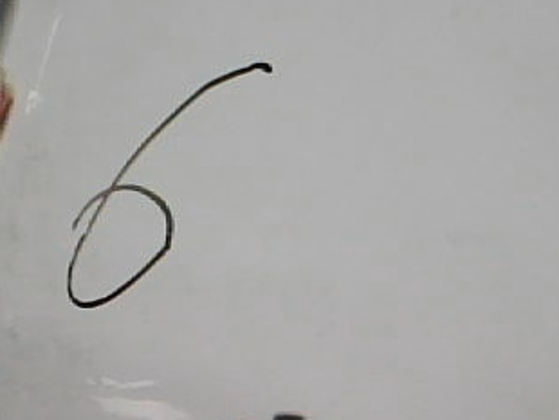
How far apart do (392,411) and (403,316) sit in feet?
0.095

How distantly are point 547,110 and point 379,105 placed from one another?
0.183 ft

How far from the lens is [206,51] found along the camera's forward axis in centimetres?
34.8

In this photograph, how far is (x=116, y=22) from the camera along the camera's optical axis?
14.97 inches

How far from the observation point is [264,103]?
12.74 inches

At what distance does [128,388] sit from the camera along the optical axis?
0.309m

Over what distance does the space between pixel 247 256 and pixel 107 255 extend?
0.063 meters

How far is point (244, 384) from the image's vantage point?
28.7cm

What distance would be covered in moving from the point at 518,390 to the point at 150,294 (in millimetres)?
137

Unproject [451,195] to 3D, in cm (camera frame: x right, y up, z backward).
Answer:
(5.3, 0.4, -27.5)

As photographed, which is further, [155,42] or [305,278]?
[155,42]

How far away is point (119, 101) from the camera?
0.361 meters

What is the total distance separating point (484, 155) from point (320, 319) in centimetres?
7.2

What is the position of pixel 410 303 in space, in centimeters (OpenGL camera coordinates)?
(4.0, -2.9, -26.9)

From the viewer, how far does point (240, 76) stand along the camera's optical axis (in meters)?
0.334

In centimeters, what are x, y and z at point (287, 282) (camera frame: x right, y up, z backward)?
(0.3, -2.4, -29.3)

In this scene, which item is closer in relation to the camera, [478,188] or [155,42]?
[478,188]

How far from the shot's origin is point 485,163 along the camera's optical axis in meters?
0.273

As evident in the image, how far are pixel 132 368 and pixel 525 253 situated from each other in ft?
0.465

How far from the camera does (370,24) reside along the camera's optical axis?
1.029 ft
